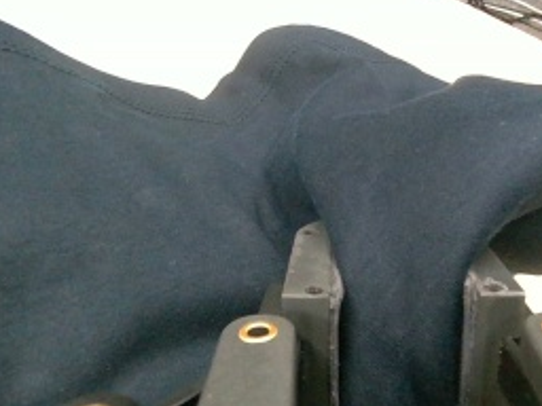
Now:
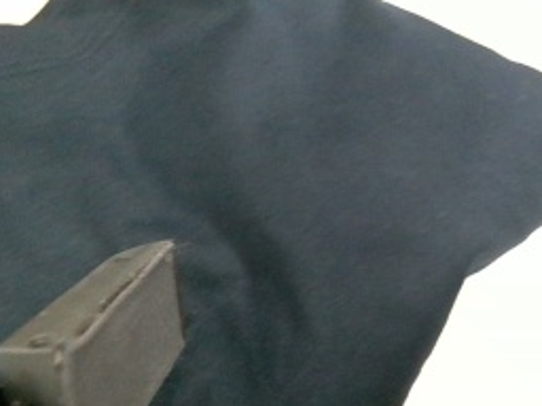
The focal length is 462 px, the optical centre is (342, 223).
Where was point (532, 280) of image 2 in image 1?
hidden
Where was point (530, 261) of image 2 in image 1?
hidden
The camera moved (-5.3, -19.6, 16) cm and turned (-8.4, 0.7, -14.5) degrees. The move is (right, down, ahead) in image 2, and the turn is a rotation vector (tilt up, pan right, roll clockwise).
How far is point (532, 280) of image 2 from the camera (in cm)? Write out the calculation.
Same point in image 1: hidden, so can't triangulate
Depth by eye ≈ 18.9 cm
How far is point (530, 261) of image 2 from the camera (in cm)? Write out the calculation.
Same point in image 1: hidden, so can't triangulate
Depth by eye ≈ 19.3 cm
